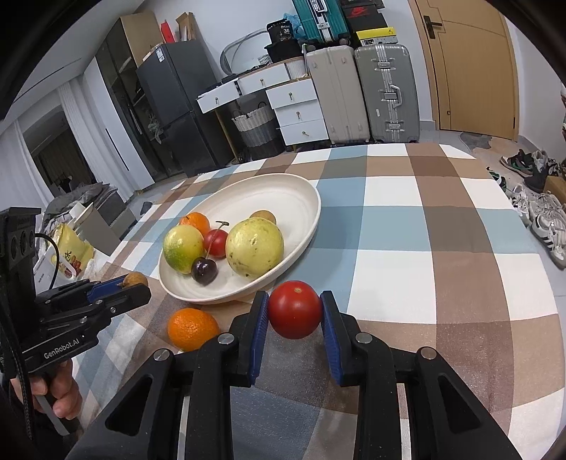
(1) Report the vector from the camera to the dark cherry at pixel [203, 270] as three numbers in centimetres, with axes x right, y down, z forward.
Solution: (-9.8, 2.8, 22.2)
